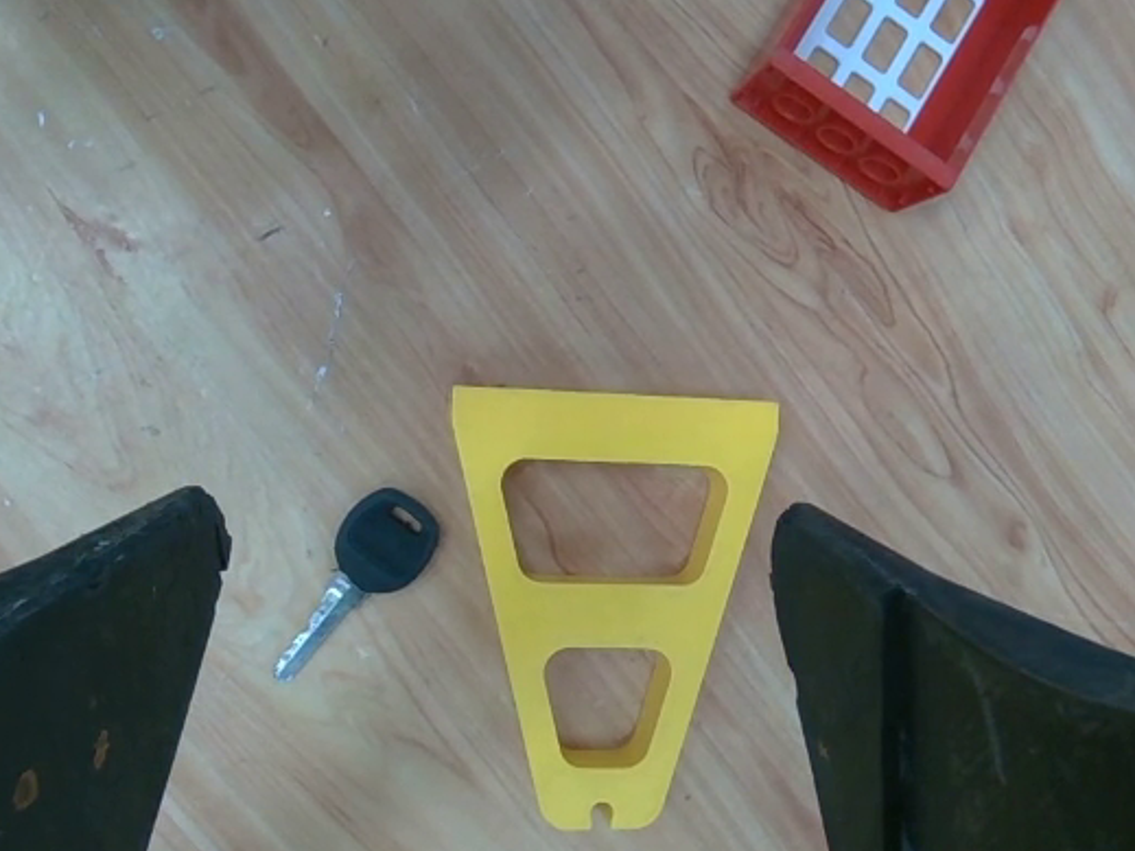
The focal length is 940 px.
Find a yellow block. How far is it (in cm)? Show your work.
Location: (517, 423)
Edge pixels: (595, 805), (616, 395)
Apparent span = √((616 − 595)² + (805 − 395)²) = 411 px
True span ≈ 11.7 cm
Distance = focal length × true span ÷ apparent span = 940 × 11.7 ÷ 411 = 26.8 cm
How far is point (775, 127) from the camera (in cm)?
28.7
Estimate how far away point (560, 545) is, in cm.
28.0
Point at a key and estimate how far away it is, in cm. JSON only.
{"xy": [388, 528], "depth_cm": 26.9}
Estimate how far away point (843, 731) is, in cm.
11.3
